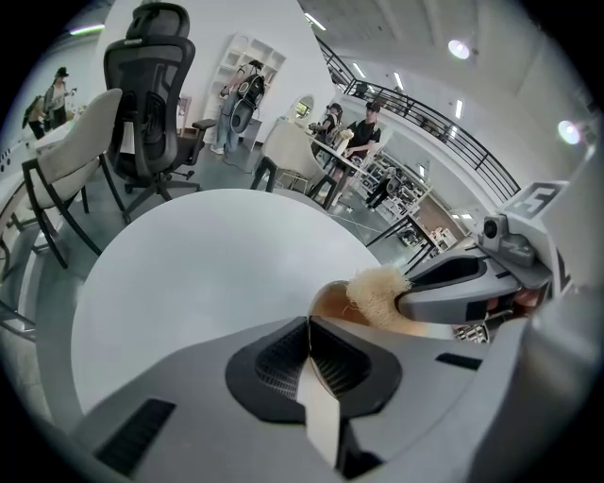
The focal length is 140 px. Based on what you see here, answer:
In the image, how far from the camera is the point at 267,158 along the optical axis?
1.756 ft

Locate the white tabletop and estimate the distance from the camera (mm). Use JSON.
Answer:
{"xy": [209, 274], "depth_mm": 131}

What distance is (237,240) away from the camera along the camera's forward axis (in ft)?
0.57

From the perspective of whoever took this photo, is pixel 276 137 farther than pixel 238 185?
No

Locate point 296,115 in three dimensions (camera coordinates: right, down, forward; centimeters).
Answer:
(-16.8, -284.7, 251.3)

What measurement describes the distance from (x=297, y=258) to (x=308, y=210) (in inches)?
5.28

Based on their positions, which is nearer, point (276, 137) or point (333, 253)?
point (333, 253)

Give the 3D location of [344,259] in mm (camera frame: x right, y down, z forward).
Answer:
(78, 31, 268)

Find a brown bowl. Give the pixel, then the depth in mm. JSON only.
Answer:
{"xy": [330, 303], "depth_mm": 137}

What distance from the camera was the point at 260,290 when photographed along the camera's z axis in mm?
152

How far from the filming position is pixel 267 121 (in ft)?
7.61

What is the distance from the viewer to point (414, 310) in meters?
0.10

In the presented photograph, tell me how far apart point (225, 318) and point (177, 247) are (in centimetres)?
9.2

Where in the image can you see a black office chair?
(152,86)

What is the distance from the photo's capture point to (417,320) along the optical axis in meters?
0.10

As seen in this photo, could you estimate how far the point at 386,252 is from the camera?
225.5 centimetres

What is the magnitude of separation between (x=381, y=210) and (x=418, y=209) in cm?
119.9

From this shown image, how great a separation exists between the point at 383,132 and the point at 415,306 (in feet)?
16.87

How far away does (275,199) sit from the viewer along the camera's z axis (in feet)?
0.89

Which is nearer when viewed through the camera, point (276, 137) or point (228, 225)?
point (228, 225)
